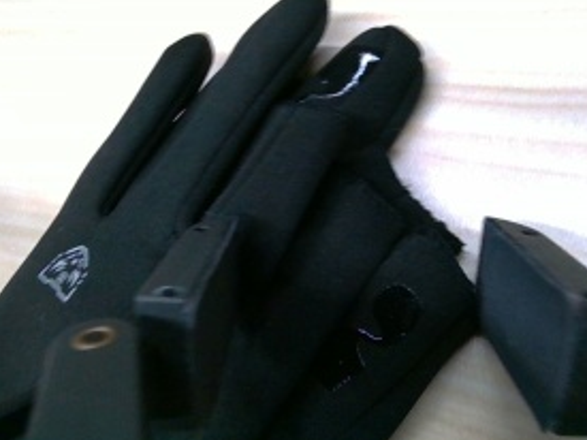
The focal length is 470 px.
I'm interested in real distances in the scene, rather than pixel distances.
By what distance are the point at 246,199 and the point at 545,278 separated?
2.32 inches

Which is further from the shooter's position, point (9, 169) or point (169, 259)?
point (9, 169)

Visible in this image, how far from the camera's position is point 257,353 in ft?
0.30

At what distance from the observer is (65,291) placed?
0.12 meters

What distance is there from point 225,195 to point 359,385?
0.05 metres

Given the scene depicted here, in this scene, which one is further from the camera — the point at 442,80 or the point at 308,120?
the point at 442,80

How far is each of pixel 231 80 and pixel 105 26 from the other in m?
0.11

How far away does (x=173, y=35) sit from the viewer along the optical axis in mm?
183

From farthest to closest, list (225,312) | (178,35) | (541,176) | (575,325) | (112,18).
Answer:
(112,18) → (178,35) → (541,176) → (225,312) → (575,325)

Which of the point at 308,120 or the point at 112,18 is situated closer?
the point at 308,120

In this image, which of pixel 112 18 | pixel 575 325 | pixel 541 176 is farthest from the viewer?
pixel 112 18

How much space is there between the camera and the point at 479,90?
0.12 m

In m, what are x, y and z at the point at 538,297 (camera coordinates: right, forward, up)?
(0.037, 0.069, -0.012)

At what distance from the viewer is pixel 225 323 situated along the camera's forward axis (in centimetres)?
8.4

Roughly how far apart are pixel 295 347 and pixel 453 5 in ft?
0.37

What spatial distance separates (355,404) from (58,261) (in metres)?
0.09

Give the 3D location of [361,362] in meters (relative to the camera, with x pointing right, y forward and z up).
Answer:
(0.013, 0.088, -0.027)

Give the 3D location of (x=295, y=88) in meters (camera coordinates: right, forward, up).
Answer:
(0.001, 0.135, 0.038)

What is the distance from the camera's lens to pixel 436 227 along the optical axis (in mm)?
107

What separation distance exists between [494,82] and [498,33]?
0.65 inches

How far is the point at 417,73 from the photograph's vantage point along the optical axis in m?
0.13

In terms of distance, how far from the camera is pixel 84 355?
0.06m

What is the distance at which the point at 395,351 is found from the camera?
87mm
